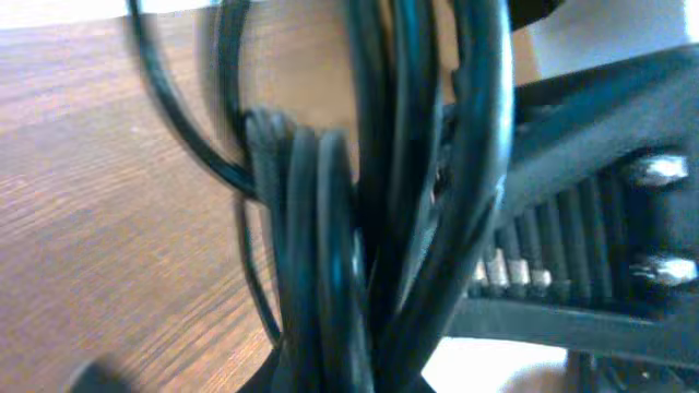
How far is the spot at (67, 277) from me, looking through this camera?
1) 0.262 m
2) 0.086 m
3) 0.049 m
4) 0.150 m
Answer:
1
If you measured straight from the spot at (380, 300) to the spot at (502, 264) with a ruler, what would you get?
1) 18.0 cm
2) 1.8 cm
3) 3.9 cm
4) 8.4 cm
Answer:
3
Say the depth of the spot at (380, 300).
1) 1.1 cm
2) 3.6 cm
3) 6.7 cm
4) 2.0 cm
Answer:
3
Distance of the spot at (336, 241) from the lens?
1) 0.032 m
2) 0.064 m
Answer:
2
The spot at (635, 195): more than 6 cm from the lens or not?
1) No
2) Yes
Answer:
2
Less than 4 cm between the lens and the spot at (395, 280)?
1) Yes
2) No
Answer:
2
